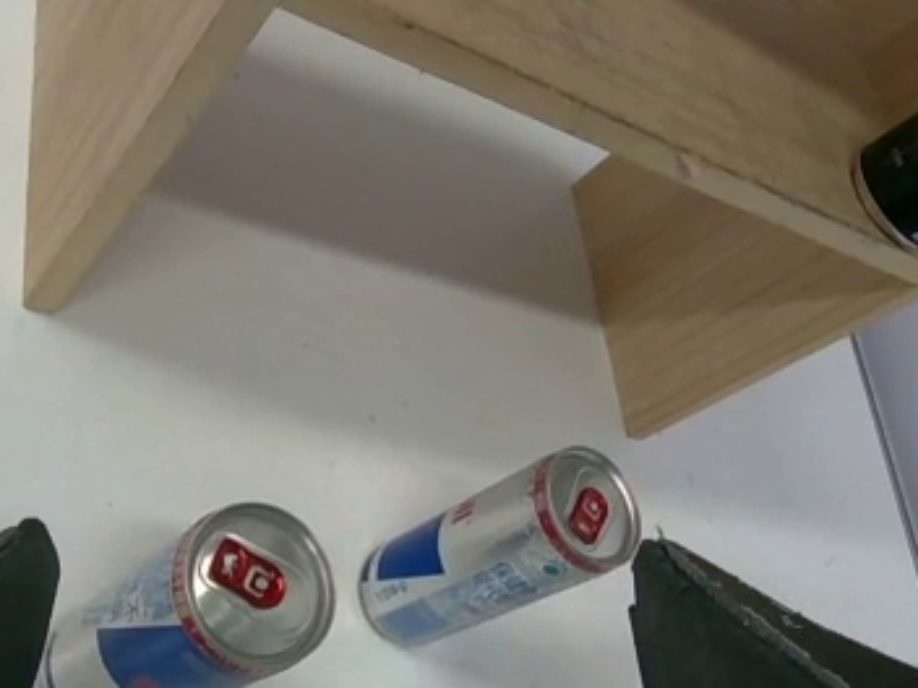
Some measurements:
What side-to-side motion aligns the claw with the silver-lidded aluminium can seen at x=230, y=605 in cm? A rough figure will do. left: 4
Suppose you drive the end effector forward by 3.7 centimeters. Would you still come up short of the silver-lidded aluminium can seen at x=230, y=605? yes
